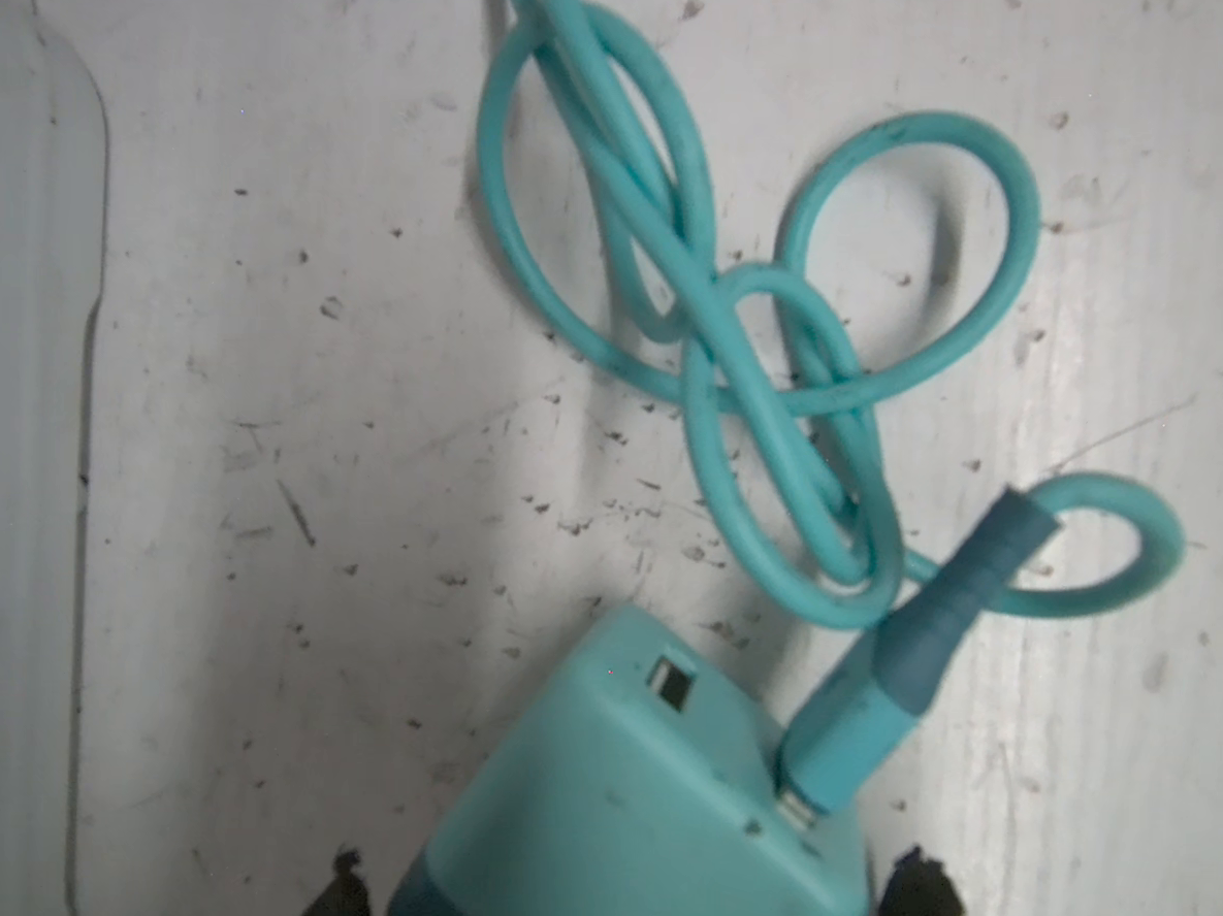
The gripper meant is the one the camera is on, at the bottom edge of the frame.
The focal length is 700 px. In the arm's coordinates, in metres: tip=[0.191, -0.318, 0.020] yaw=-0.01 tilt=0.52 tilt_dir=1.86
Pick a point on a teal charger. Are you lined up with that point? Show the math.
Teal charger: at (617, 912)
Spot straight below the gripper: (611, 909)
Offset right in the image ≈ 0.004 m
Offset up in the image ≈ 0.010 m
Image right, in the arm's axes = (cos(yaw), sin(yaw)) = (cos(-0.01), sin(-0.01)) = (1.000, -0.010)
Image up, in the arm's axes = (-sin(yaw), cos(yaw)) = (0.010, 1.000)
Move = offset right × image right + offset up × image up = 0.004 × (1.000, -0.010) + 0.010 × (0.010, 1.000) = (0.004, 0.010) m
Goal = tip + move = (0.191, -0.318) + (0.004, 0.010) = (0.195, -0.308) m
Distance to move = √(0.004² + 0.010²) = 0.011 m
Lined up (within 0.02 m)? 0.011 < 0.02, so yes
